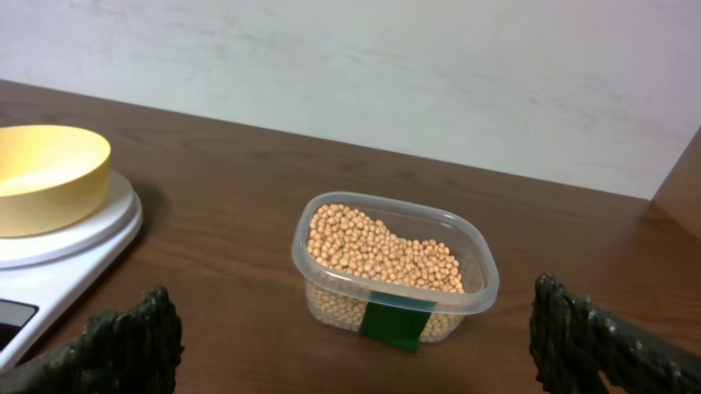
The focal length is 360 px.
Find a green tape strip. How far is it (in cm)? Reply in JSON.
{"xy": [392, 324], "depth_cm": 26.7}
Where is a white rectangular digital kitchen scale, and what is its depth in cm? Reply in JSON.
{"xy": [55, 262], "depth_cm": 26.8}
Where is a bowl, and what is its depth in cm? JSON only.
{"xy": [55, 157], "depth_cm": 32.1}
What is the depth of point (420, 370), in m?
0.269
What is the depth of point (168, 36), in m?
0.548
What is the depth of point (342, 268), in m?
0.258
